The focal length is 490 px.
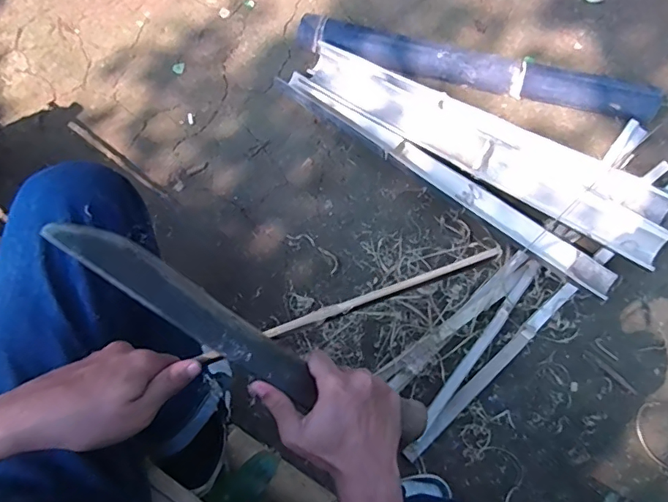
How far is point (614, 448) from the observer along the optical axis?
0.922 meters

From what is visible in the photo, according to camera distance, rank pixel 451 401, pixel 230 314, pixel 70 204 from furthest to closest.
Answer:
pixel 451 401 > pixel 70 204 > pixel 230 314

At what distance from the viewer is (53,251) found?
1.530 ft

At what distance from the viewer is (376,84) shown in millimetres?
1194

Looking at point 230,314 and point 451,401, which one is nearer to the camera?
point 230,314

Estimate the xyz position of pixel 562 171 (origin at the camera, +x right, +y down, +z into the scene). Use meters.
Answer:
(0.517, -0.177, 1.073)

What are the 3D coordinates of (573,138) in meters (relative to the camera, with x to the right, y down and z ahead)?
(0.599, -0.278, 1.186)

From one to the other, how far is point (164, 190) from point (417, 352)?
2.324 ft

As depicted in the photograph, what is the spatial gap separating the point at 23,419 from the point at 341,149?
992mm

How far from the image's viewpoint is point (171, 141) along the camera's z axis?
1.254m

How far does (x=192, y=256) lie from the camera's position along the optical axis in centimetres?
115.0

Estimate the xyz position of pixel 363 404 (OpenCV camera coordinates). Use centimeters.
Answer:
(2.5, 12.6, 39.2)

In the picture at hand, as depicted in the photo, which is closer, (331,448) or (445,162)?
(331,448)

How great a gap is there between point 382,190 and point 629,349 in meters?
0.650

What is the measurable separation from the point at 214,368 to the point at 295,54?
0.897 metres

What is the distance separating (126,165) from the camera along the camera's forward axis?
1.242 m

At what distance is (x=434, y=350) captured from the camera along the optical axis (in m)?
0.977

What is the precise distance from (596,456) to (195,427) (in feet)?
2.553

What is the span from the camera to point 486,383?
0.969m

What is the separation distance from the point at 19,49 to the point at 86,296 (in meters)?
1.208

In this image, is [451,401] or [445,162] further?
[445,162]

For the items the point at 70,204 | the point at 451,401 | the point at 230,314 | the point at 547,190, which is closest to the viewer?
the point at 230,314

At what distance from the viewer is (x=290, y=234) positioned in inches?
44.69
